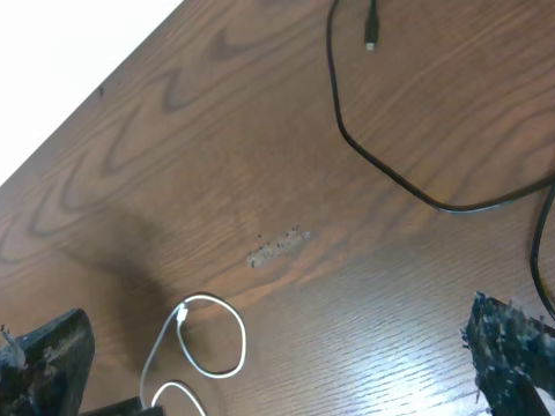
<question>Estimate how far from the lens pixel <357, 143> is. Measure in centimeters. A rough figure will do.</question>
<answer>36 cm</answer>
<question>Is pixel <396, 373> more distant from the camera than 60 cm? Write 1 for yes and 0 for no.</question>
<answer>0</answer>
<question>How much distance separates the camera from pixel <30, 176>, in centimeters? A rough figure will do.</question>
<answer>58 cm</answer>
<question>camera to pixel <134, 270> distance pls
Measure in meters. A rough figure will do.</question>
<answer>0.50 m</answer>
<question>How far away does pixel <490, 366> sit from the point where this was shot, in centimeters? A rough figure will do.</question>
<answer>9 cm</answer>
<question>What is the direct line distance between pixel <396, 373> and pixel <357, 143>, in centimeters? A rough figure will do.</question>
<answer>22 cm</answer>
